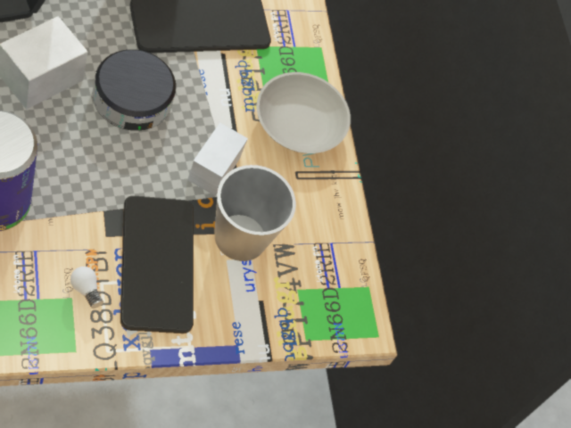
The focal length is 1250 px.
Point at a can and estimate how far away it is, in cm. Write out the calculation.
Location: (134, 89)
Opposite edges: (94, 82), (173, 98)
Size in the image = sqrt((173 - 94)**2 + (98 - 82)**2) = 81 px
Physical size ~ 8.3 cm
Depth = focal length * physical size / size in the image = 1250 * 8.3 / 81 = 128.1 cm
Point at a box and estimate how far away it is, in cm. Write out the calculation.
Location: (42, 62)
Opposite edges: (27, 31), (58, 93)
Size in the image = sqrt((58 - 27)**2 + (93 - 31)**2) = 69 px
Physical size ~ 7.2 cm
Depth = focal length * physical size / size in the image = 1250 * 7.2 / 69 = 130.4 cm
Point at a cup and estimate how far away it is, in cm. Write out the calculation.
Location: (252, 210)
Opposite edges: (216, 244), (278, 175)
Size in the image = sqrt((278 - 216)**2 + (244 - 175)**2) = 93 px
Physical size ~ 9.4 cm
Depth = focal length * physical size / size in the image = 1250 * 9.4 / 93 = 126.3 cm
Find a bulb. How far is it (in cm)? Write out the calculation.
Location: (86, 285)
Opposite edges: (75, 269), (103, 302)
Size in the image = sqrt((103 - 75)**2 + (302 - 269)**2) = 43 px
Physical size ~ 4.1 cm
Depth = focal length * physical size / size in the image = 1250 * 4.1 / 43 = 119.2 cm
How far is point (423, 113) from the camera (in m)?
1.72
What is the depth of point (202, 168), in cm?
127.0
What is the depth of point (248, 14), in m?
1.41
